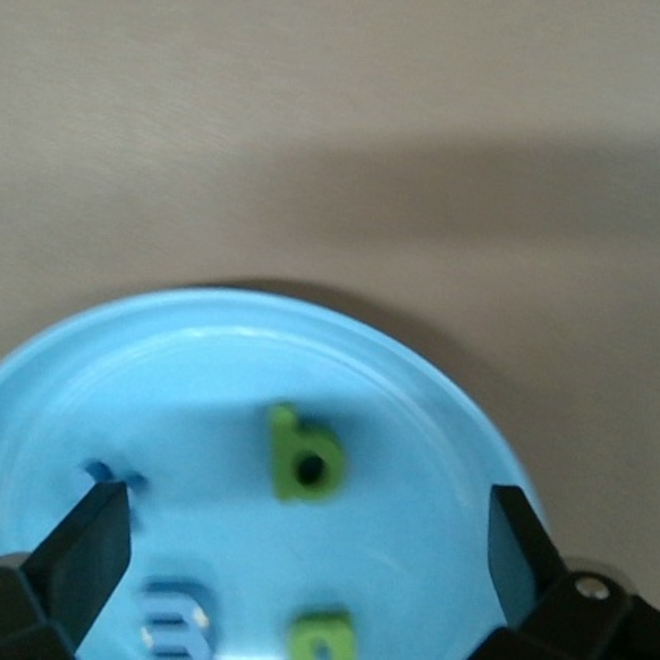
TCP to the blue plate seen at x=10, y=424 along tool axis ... 0.035 metres
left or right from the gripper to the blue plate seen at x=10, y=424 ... Left
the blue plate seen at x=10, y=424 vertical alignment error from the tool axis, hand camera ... Up by 0.014 metres
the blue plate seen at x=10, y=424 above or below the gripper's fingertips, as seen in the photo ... Above
